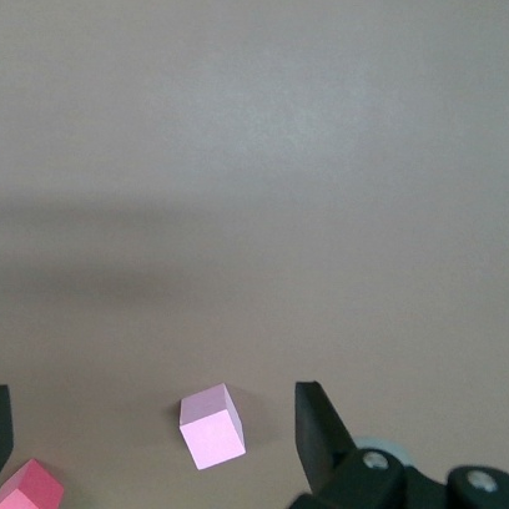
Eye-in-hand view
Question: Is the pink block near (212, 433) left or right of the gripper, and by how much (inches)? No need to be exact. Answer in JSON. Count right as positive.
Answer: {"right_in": 2}

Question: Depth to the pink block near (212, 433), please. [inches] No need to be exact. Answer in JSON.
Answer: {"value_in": 22}

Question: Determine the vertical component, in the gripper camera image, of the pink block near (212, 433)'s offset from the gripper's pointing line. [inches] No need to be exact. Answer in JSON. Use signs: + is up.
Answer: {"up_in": -9}

